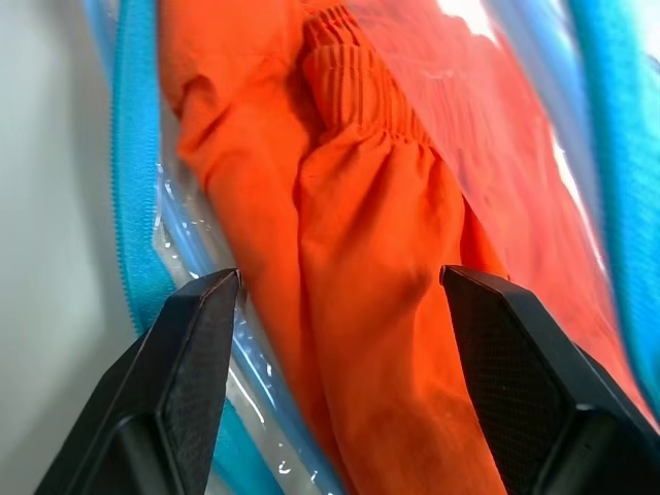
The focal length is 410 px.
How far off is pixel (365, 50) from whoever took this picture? 12.2cm
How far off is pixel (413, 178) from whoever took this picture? 11.7cm
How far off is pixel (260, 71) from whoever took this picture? 10.9cm
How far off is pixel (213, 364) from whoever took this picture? 7.9cm
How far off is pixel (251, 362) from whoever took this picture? 10.0cm
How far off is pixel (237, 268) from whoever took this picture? 9.8cm
